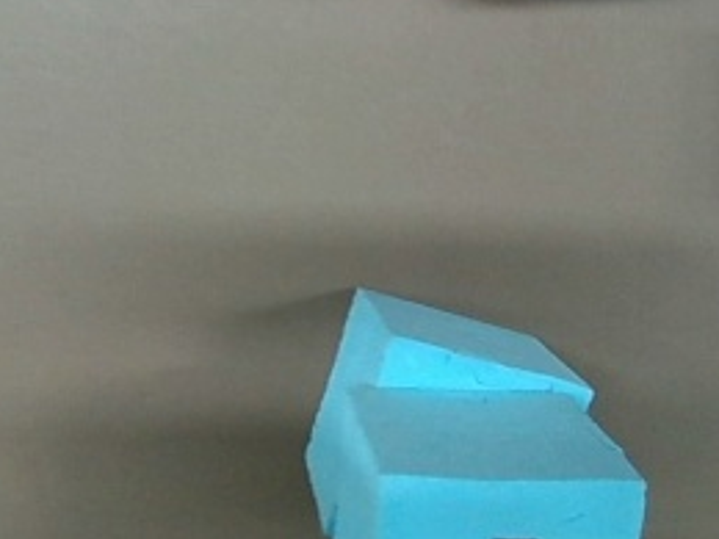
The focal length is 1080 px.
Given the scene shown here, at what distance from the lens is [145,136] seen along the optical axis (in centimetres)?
33.5

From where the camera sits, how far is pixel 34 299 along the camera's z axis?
0.34m

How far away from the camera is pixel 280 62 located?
33.6 cm

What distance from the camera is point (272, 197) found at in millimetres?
345

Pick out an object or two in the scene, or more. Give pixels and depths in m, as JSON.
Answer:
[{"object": "blue blocks", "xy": [474, 523], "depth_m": 0.247}]

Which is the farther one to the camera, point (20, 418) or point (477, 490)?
point (20, 418)

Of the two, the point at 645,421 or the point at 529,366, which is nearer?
the point at 529,366

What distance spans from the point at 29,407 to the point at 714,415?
22.9 centimetres

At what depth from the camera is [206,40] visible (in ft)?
1.09

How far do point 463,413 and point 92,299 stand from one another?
128 millimetres

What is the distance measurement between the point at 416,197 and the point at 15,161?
0.13 metres

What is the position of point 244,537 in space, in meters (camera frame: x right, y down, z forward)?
(-0.039, 0.089, 0.368)

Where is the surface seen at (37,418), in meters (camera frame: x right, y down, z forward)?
(-0.106, 0.049, 0.350)

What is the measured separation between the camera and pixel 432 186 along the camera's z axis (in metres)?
0.35

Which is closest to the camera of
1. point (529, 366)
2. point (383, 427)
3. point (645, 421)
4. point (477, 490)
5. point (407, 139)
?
point (477, 490)

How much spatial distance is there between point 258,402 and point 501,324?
0.276 feet

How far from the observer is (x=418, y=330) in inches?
12.47

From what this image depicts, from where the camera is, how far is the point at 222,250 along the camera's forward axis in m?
0.35
